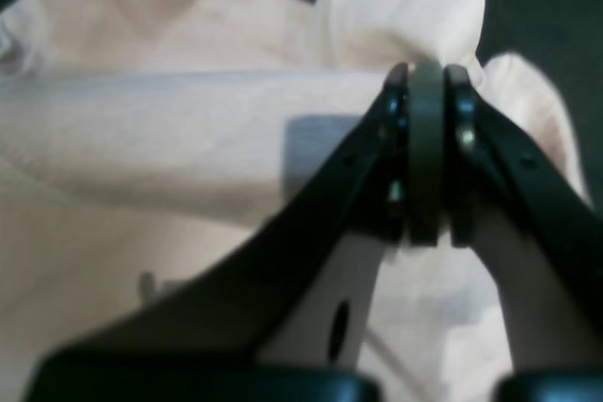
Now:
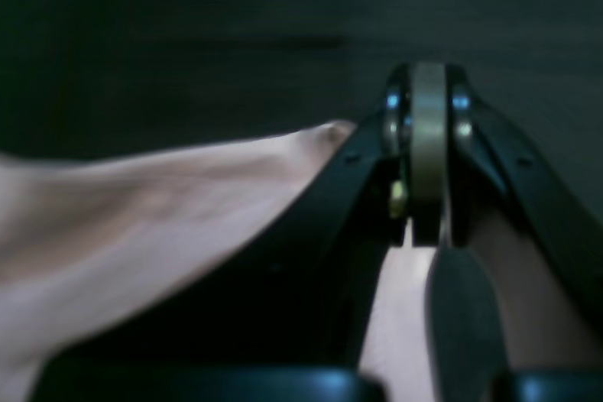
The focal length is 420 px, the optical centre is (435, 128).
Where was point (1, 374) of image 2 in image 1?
out of view
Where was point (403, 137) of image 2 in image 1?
on the gripper
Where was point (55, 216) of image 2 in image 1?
hidden
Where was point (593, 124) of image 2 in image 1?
out of view
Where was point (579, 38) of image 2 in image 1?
out of view
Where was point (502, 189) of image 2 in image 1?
on the gripper
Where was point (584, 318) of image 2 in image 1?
on the gripper
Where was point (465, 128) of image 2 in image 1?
on the gripper
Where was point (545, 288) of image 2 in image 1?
on the gripper
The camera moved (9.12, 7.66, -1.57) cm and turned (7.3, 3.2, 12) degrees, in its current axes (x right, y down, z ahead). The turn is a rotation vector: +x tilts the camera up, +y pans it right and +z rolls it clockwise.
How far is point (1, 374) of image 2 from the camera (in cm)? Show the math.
Same point in image 1: out of view, so can't triangulate
Depth by eye ≈ 15.7 cm
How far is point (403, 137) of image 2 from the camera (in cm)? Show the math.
Same point in image 1: it moves with the camera, so can't triangulate
Depth by eye ≈ 9.2 cm
